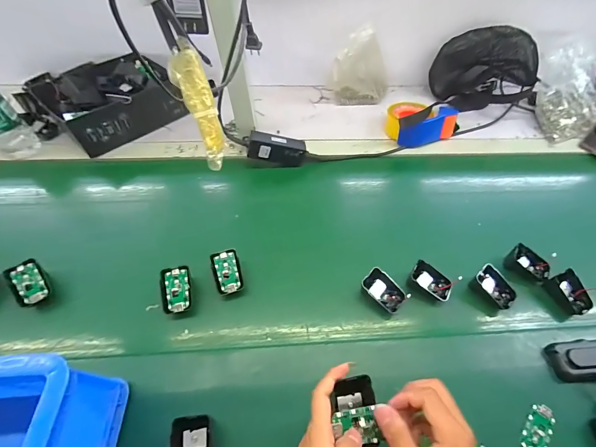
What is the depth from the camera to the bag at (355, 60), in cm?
76.5
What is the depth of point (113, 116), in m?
0.64
